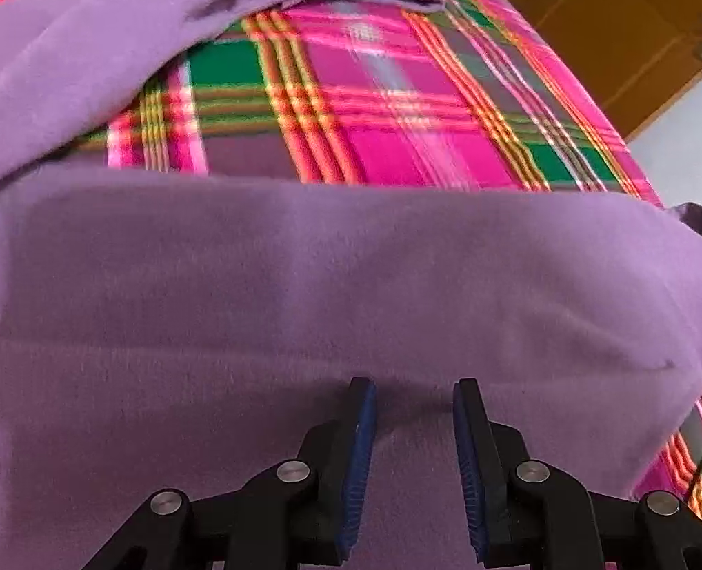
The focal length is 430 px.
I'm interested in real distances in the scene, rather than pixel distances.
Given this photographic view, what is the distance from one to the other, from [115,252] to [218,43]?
13.3 cm

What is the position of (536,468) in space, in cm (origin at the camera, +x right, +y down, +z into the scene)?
(3.6, 3.8, 7.5)

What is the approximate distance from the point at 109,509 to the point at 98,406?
0.093 feet

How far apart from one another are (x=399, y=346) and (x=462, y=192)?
0.085 metres

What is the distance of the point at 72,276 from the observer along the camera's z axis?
0.113 metres

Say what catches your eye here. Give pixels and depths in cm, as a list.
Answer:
- plaid bed (368, 109): 20.6 cm

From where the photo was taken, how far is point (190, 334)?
4.73 inches

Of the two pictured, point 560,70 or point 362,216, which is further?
point 560,70

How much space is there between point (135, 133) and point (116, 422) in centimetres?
11.0

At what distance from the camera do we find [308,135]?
18.2 centimetres

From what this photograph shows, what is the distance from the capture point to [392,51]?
24.7cm

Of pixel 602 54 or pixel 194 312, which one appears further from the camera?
pixel 602 54

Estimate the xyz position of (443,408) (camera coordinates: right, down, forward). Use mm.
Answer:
(30, 42, 136)

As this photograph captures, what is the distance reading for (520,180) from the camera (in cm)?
23.0

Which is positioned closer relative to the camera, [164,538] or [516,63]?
[164,538]

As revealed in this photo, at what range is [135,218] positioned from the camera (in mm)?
129

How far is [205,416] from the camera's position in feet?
0.365

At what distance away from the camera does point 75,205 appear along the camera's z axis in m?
0.123
